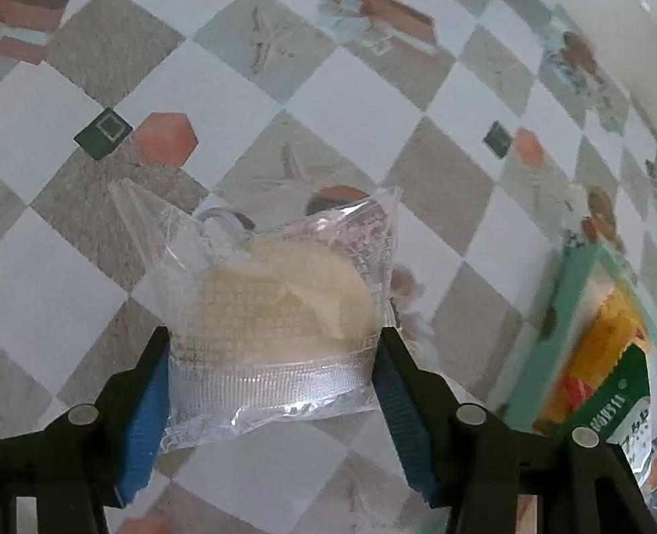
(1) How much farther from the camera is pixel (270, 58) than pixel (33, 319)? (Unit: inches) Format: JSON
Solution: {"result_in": 2.1}
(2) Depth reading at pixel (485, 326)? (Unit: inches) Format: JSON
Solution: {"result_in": 9.2}
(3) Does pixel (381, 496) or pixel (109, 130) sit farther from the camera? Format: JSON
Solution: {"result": "pixel (381, 496)"}
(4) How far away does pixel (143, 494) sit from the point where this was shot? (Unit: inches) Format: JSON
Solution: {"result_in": 6.3}
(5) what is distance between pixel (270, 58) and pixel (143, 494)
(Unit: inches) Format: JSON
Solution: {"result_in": 9.2}
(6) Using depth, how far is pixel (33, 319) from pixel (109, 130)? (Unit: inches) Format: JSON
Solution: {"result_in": 3.8}
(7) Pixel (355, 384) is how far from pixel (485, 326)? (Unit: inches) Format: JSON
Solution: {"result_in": 6.0}
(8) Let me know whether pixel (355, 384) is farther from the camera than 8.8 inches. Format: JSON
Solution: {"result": false}
